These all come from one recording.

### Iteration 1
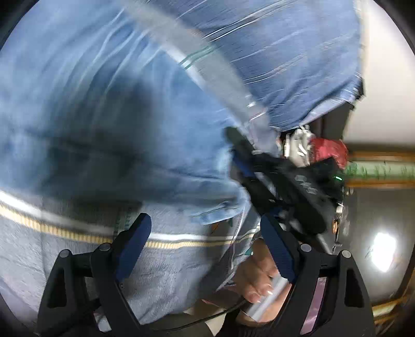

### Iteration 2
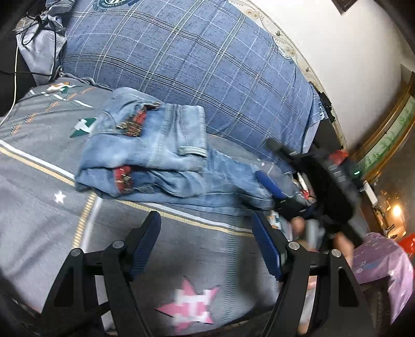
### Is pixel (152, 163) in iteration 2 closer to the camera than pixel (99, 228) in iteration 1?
No

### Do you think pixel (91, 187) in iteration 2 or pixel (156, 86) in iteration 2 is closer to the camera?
Pixel (91, 187) in iteration 2

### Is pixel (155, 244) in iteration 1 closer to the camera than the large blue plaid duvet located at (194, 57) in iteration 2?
Yes

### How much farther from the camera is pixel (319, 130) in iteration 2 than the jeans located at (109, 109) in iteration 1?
22.3 inches

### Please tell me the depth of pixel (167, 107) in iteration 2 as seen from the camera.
About 8.9 inches

